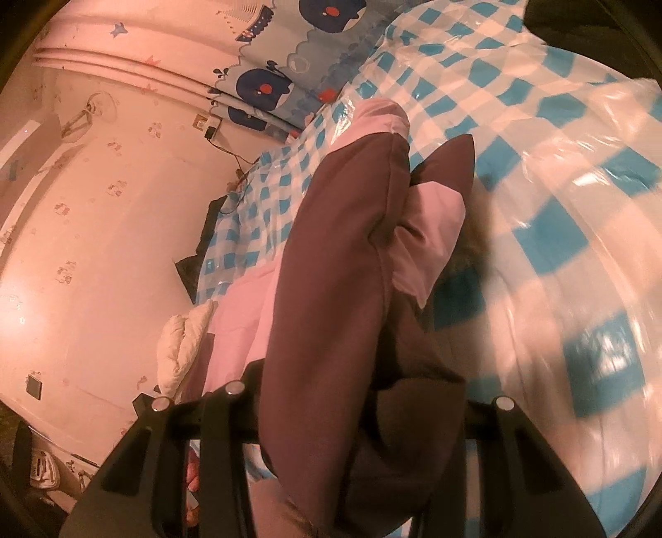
The surface at 531,387 — depth?
[A] 12.4 cm
[B] 46.0 cm
[C] 23.9 cm
A
farther from camera: the surface at 301,108 than the surface at 488,197?
[A] Yes
[B] No
A
Which of the surface at 195,233 or the surface at 485,261 is the shorter distance from the camera?
[A] the surface at 195,233
[B] the surface at 485,261
B
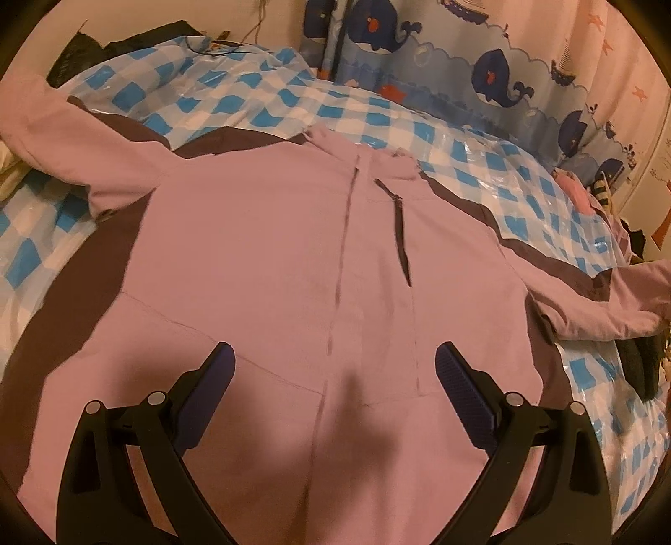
The surface at 183,147 — depth?
[A] 28.9 cm
[B] 53.1 cm
A
farther from camera: the surface at 145,300 than the surface at 262,418?
[A] Yes
[B] No
A
Which of the surface at 404,155 or the surface at 378,464 is the shorter distance from the camera?
[A] the surface at 404,155
[B] the surface at 378,464
B
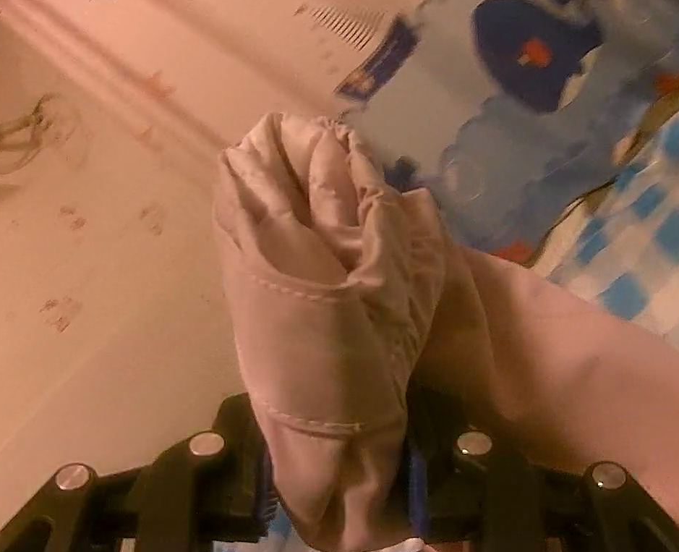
The surface at 62,134 — depth?
[A] 430.0 cm
[B] 229.8 cm
[C] 122.8 cm
C
farther from camera: the surface at 267,24 than the surface at 108,529?
[A] No
[B] Yes
B
Which of the surface at 186,256 or the surface at 31,347 is the shorter distance from the camera?
[A] the surface at 31,347
[B] the surface at 186,256
A
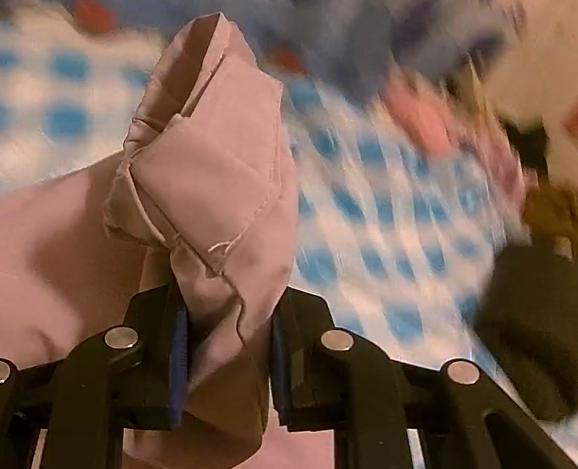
The surface at 383,333 — depth?
[A] 54.9 cm
[B] 115.2 cm
A
farther from camera: the surface at 473,278 than the surface at 443,131?
[A] No
[B] Yes
A
Which of the surface at 567,46 or the surface at 122,1 is the shorter distance from the camera?
[A] the surface at 567,46
[B] the surface at 122,1
B
